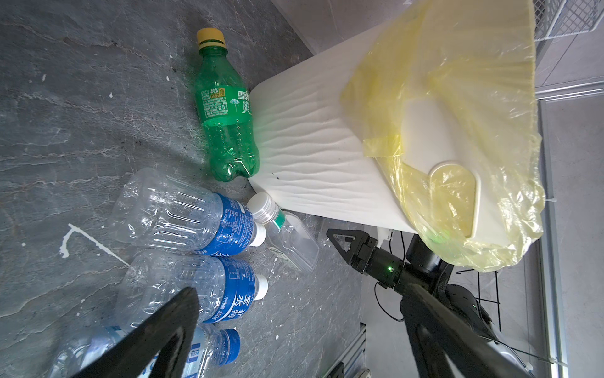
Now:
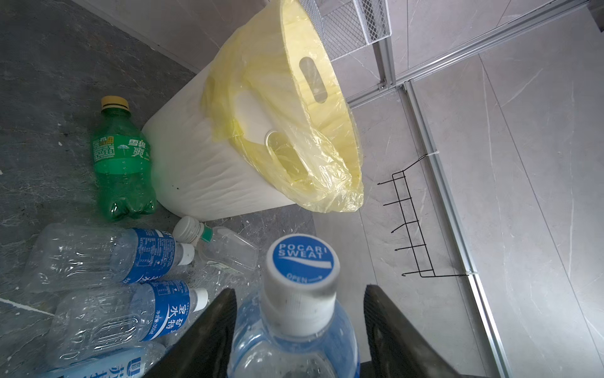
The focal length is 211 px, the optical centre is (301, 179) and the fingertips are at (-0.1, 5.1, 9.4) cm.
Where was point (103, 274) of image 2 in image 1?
[184, 240]
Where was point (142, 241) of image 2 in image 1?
[227, 213]
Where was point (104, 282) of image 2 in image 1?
[183, 248]
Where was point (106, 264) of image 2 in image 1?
[190, 231]
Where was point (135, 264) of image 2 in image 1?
[216, 238]
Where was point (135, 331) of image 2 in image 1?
[201, 313]
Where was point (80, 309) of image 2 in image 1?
[157, 274]
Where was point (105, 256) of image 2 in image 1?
[192, 221]
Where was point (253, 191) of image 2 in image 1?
[370, 211]
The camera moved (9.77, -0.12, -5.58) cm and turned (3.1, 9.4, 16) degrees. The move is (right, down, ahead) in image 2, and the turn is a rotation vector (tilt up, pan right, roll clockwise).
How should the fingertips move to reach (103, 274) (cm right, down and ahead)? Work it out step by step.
In image 1: (184, 240)
Lens distortion: small
Corrected for the turn = (184, 240) rotated by (-3.1, -9.4, -16) degrees = (158, 299)
Disparity in x = 158 - 103 = 55 px
Pixels from centre = 158 - 301 = -143 px
Depth = (focal length * move right - pixels from centre * move ahead) / disparity = (211 * 9.77 - (-143) * (-5.58)) / 55 = (2061.47 - 797.94) / 55 = 1263.53 / 55 = 23.0 cm
Right of the camera: about -21.6 cm
Down from the camera: about 9.7 cm
Offset = (right, down, depth) - fingertips = (-21.6, 9.7, 23.0) - (-0.1, 5.1, 9.4) = (-21.5, 4.6, 13.6) cm
Between the fingers? no
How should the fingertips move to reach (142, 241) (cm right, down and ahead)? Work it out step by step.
In image 1: (227, 213)
Lens distortion: small
Corrected for the turn = (227, 213) rotated by (-3.1, -9.4, -16) degrees = (200, 253)
Disparity in x = 200 - 142 = 58 px
Pixels from centre = 200 - 301 = -101 px
Depth = (focal length * move right - pixels from centre * move ahead) / disparity = (211 * 9.77 - (-101) * (-5.58)) / 58 = (2061.47 - 563.58) / 58 = 1497.89 / 58 = 25.8 cm
Right of the camera: about -19.4 cm
Down from the camera: about 7.1 cm
Offset = (right, down, depth) - fingertips = (-19.4, 7.1, 25.8) - (-0.1, 5.1, 9.4) = (-19.3, 2.0, 16.4) cm
Between the fingers? no
